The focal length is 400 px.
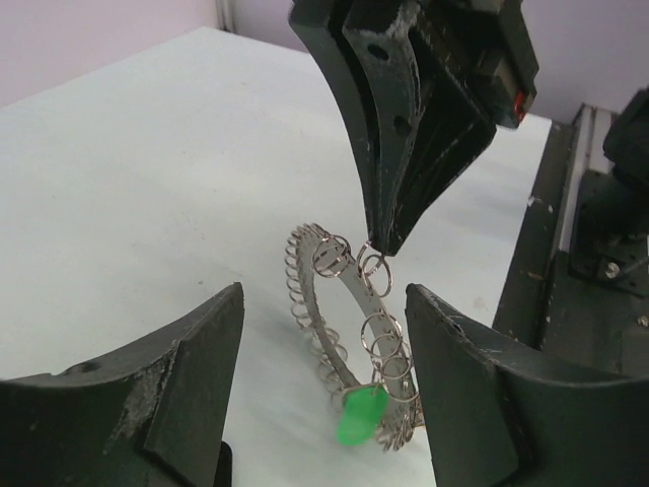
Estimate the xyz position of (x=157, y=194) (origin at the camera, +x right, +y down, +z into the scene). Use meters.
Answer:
(-0.193, -0.059, 0.447)

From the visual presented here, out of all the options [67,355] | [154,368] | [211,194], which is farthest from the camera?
[211,194]

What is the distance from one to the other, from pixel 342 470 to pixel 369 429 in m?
0.059

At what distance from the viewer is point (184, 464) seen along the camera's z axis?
0.296 ft

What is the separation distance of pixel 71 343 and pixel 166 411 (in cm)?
29.5

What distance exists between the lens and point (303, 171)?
0.490 metres

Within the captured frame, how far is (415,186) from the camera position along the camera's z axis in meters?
0.188

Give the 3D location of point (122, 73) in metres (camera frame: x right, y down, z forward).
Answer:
(-0.338, -0.284, 0.644)

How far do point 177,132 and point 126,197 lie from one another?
5.54 inches

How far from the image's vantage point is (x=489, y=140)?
187mm

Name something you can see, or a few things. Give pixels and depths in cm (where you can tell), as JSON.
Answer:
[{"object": "green tag", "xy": [360, 418], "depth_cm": 22.5}, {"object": "keyring", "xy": [354, 291]}]

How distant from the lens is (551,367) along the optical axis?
0.075m

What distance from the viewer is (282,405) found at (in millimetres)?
291

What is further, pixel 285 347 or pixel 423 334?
pixel 285 347

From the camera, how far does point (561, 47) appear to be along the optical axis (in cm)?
61.7

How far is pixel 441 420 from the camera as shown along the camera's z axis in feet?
0.350

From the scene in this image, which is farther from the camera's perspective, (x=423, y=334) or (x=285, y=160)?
(x=285, y=160)

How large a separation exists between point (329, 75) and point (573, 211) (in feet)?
1.383
